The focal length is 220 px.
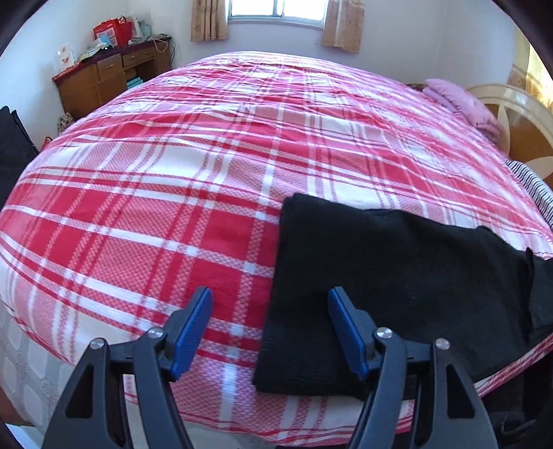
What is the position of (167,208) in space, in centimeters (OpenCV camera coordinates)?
(-7.8, -1.2, 14.2)

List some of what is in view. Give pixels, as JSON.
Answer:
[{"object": "wooden dresser", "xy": [109, 78]}]

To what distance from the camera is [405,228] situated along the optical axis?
0.145m

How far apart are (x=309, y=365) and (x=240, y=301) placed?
0.053m

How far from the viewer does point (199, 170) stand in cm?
17.0

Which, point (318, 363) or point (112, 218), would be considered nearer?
point (318, 363)

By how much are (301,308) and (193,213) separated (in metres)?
0.096

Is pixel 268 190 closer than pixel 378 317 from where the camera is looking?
No

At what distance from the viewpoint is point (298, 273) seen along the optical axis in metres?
0.117

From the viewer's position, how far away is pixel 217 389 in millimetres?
84

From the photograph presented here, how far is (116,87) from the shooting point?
40.78 inches

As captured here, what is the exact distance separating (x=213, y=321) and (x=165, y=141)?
174 mm

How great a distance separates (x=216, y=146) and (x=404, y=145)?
0.288 meters

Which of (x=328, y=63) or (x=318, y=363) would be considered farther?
(x=328, y=63)

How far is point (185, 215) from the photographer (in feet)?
0.469

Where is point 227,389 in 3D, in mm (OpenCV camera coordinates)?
(-25, 84, 85)

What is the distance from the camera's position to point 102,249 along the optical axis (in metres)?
0.111

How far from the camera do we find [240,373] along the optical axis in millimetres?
93
